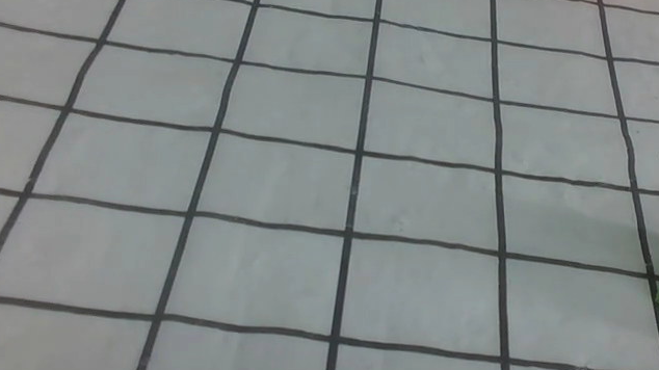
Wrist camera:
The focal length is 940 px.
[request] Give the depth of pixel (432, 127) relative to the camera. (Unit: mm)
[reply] It's about 340 mm away.
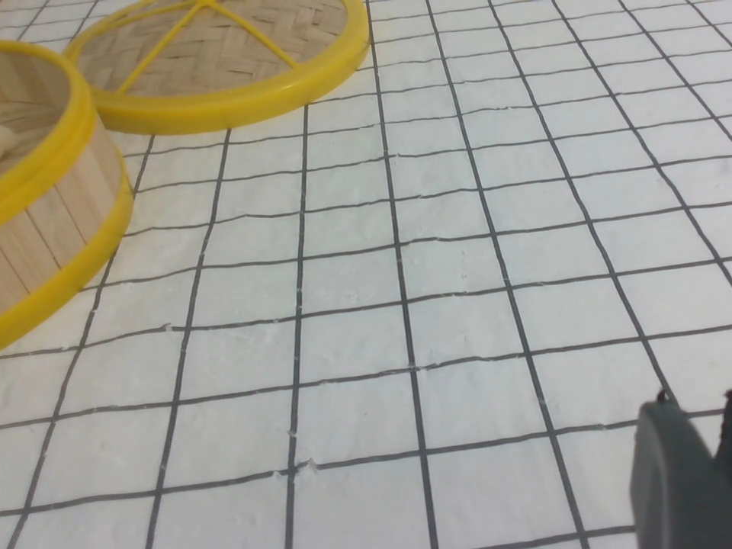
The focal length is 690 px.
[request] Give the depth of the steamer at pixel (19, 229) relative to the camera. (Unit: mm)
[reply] It's about 315 mm away.
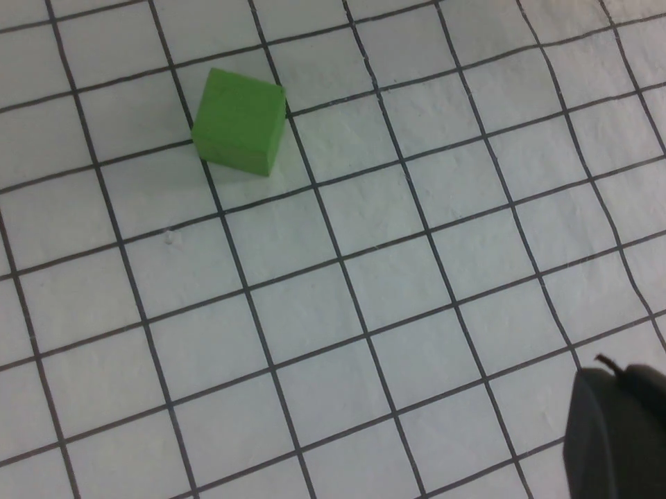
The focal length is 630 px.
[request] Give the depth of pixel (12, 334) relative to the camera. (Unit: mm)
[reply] It's about 296 mm away.
